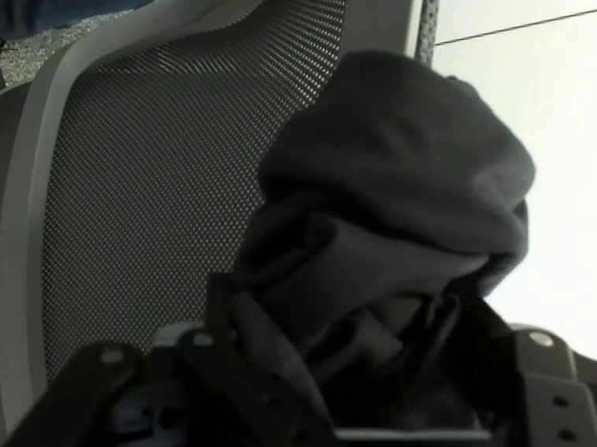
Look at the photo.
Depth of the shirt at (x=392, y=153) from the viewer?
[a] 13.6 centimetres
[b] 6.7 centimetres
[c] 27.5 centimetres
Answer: [a]
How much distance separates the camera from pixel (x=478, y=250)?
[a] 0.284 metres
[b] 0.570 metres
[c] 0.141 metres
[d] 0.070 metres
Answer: [c]
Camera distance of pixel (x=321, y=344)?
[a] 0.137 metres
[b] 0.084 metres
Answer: [a]
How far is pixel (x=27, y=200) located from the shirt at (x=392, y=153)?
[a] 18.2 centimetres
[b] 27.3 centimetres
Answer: [b]
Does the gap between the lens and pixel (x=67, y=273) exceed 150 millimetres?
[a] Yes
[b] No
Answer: [a]
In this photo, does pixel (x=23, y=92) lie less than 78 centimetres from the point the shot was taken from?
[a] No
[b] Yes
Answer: [b]
